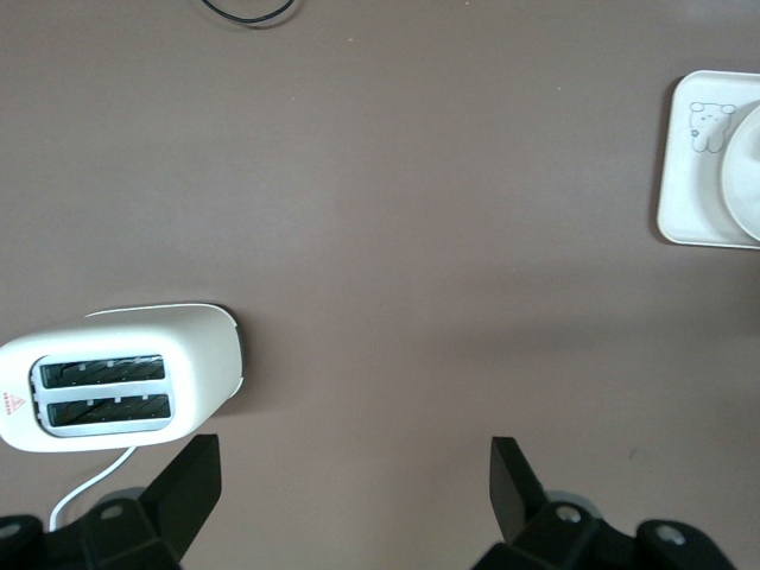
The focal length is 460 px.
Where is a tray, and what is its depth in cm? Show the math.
Location: (702, 189)
Edges: (707, 245), (719, 71)
Size in the image = sqrt((719 - 707)^2 + (245 - 71)^2) = 174 px
Actual size: about 22.2 cm
Distance from the camera = focal length * actual size / size in the image = 460 * 22.2 / 174 = 58.7 cm
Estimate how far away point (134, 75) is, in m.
0.587
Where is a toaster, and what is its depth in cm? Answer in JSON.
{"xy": [120, 385], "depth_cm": 50.5}
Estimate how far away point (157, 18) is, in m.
0.579
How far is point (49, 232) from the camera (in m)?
0.609
